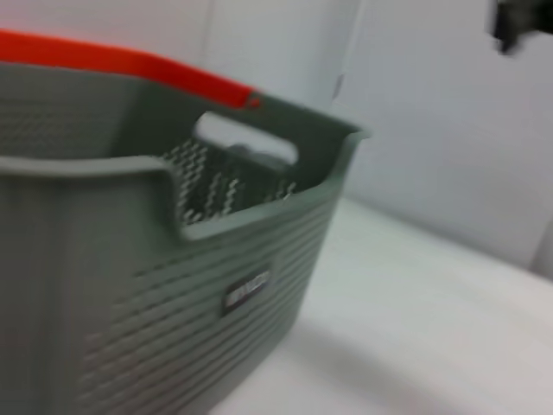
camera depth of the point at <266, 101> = 489 mm.
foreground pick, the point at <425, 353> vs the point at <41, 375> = The point at <41, 375>.
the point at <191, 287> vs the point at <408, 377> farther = The point at <408, 377>.
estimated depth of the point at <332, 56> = 921 mm.
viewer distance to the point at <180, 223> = 228 mm.
